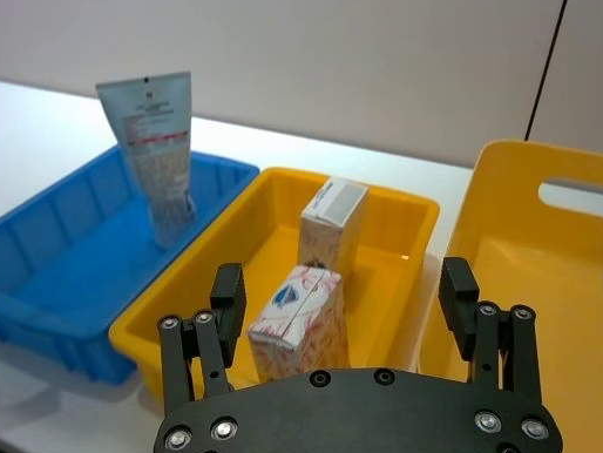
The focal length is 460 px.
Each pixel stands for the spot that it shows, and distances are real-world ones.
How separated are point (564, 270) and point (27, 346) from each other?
0.49 meters

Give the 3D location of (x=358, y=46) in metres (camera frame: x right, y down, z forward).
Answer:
(0.066, -0.210, 0.532)

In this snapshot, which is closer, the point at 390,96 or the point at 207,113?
the point at 390,96

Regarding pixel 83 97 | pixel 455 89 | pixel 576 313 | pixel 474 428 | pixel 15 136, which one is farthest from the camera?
pixel 83 97

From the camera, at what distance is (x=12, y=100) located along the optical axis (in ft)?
2.57

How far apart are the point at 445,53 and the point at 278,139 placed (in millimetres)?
257

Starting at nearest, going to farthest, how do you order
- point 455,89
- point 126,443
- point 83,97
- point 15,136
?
1. point 126,443
2. point 455,89
3. point 15,136
4. point 83,97

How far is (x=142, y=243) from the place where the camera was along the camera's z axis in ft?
1.62

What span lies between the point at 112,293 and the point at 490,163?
0.37m

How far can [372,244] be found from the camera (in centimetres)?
45.4

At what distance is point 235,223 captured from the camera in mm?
421

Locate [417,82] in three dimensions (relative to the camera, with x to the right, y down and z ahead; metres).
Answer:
(0.135, -0.168, 0.529)

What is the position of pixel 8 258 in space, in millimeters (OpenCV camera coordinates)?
(-266, 29, 430)

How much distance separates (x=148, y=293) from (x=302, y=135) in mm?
376

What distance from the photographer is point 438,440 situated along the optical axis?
103mm

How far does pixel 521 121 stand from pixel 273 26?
1.031ft

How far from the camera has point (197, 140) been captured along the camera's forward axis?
0.67 m

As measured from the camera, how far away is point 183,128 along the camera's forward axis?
38.6cm

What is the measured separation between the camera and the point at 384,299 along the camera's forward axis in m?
0.41

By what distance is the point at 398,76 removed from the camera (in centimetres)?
53.5

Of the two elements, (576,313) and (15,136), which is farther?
(15,136)

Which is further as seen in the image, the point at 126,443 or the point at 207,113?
the point at 207,113

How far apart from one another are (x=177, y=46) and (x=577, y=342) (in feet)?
1.95
